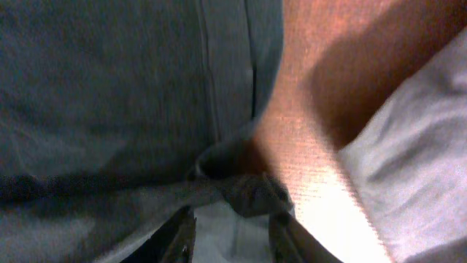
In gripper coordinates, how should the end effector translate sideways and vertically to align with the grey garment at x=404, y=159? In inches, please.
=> 2.6 inches right, 1.0 inches up
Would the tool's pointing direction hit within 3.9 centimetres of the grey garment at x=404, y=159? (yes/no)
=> no
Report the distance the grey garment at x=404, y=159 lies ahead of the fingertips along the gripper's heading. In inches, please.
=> 0.2 inches
